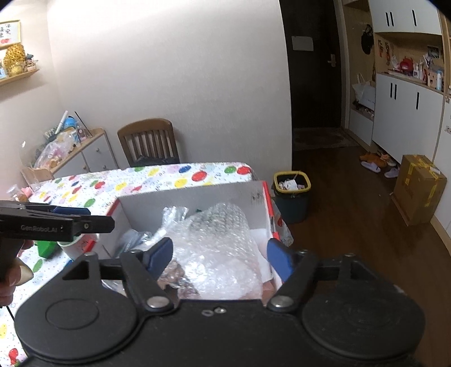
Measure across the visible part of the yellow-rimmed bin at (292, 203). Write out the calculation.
Physical size: about 35.2 cm
Edge pixels: (291, 171), (291, 223)
Size in pixels = 223 - 171 = 52 px
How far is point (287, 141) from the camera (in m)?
1.285
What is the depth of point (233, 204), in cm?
35.6
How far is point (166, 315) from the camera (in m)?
0.051
